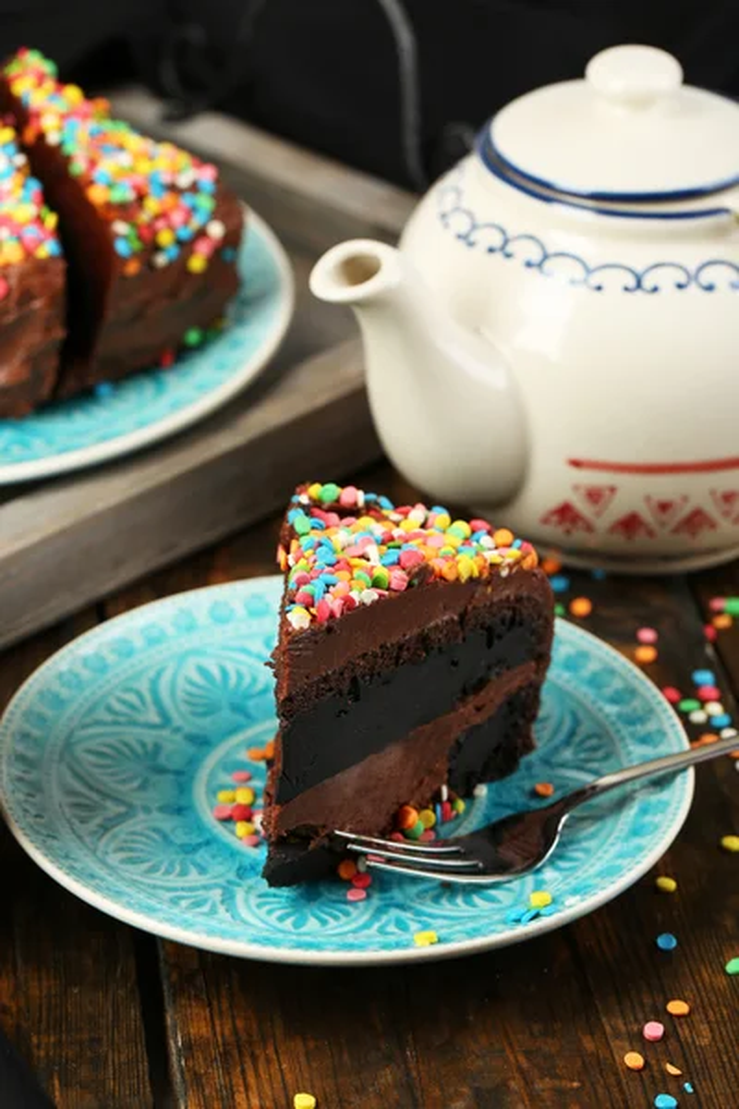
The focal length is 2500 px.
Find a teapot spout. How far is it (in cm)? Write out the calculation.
Position in the image: (429, 379)
Endpoints: (344, 243), (503, 501)
Apparent size = √((503 − 344)² + (501 − 243)²) = 303 px
Real size ≈ 9.1 cm
Depth = focal length × real size ÷ apparent size = 2500 × 9.1 ÷ 303 = 75.1 cm
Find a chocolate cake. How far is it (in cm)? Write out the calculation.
Position in the image: (394, 666)
Endpoints: (302, 880), (446, 511)
Apparent size = √((446 − 302)² + (880 − 511)²) = 396 px
Real size ≈ 10.7 cm
Depth = focal length × real size ÷ apparent size = 2500 × 10.7 ÷ 396 = 67.6 cm
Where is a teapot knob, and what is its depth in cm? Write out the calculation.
Position in the image: (634, 74)
Endpoints: (586, 74), (680, 74)
Apparent size = 680 − 586 = 94 px
Real size ≈ 2.8 cm
Depth = focal length × real size ÷ apparent size = 2500 × 2.8 ÷ 94 = 74.5 cm
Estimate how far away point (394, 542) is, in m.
0.679
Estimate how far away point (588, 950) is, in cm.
66.5
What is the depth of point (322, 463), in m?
0.844
